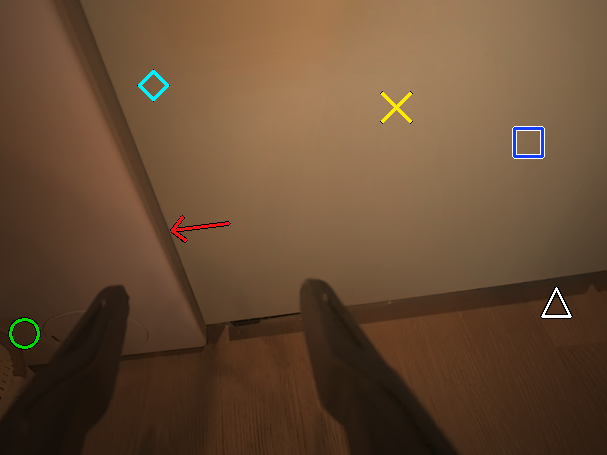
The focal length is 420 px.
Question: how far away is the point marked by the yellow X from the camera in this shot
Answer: 267 millimetres

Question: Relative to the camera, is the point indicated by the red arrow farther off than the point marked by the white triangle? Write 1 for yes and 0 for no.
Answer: 0

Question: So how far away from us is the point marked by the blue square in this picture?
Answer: 313 millimetres

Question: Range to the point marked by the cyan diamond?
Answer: 221 millimetres

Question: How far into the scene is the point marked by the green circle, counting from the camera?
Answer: 388 millimetres

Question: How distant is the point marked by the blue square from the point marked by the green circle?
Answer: 478 millimetres

